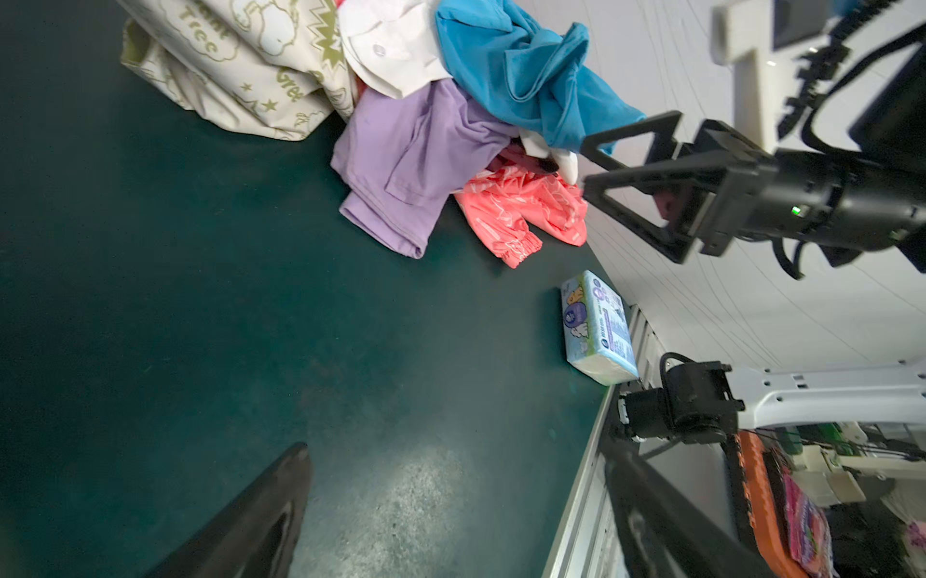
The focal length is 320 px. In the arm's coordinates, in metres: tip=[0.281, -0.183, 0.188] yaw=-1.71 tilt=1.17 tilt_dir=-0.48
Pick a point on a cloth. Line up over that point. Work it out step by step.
Cloth: at (413, 145)
Where the gripper would land: (283, 493)
Offset right in the image ≈ 0.032 m
Offset up in the image ≈ 0.295 m
Image right, in the arm's axes = (cos(yaw), sin(yaw)) = (cos(-1.71), sin(-1.71)) = (-0.139, -0.990)
Image up, in the arm's axes = (-sin(yaw), cos(yaw)) = (0.990, -0.139)
Move = offset right · image right + offset up · image up = 0.032 · (-0.139, -0.990) + 0.295 · (0.990, -0.139) = (0.288, -0.073) m
Goal = tip + move = (0.281, -0.183) + (0.288, -0.073) = (0.569, -0.256) m
Length of the move = √(0.288² + (-0.073)²) = 0.297 m
Lined up before moving (within 0.02 m)? 0.297 ≥ 0.02, so no
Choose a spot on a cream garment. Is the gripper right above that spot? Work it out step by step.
Cream garment: at (246, 61)
Where the gripper would land: (283, 493)
Offset right in the image ≈ -0.112 m
Offset up in the image ≈ 0.241 m
Image right, in the arm's axes = (cos(yaw), sin(yaw)) = (cos(-1.71), sin(-1.71)) = (-0.139, -0.990)
Image up, in the arm's axes = (-sin(yaw), cos(yaw)) = (0.990, -0.139)
Move = offset right · image right + offset up · image up = -0.112 · (-0.139, -0.990) + 0.241 · (0.990, -0.139) = (0.254, 0.077) m
Goal = tip + move = (0.281, -0.183) + (0.254, 0.077) = (0.535, -0.106) m
Length of the move = √(0.254² + 0.077²) = 0.265 m
Lined up (within 0.02 m)? 0.265 ≥ 0.02, so no
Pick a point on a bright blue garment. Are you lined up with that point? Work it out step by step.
Bright blue garment: at (516, 65)
Where the gripper would land: (283, 493)
Offset right in the image ≈ 0.096 m
Offset up in the image ≈ 0.374 m
Image right, in the arm's axes = (cos(yaw), sin(yaw)) = (cos(-1.71), sin(-1.71)) = (-0.139, -0.990)
Image up, in the arm's axes = (-sin(yaw), cos(yaw)) = (0.990, -0.139)
Move = offset right · image right + offset up · image up = 0.096 · (-0.139, -0.990) + 0.374 · (0.990, -0.139) = (0.357, -0.147) m
Goal = tip + move = (0.281, -0.183) + (0.357, -0.147) = (0.638, -0.330) m
Length of the move = √(0.357² + (-0.147)²) = 0.386 m
Lined up (within 0.02 m)? 0.386 ≥ 0.02, so no
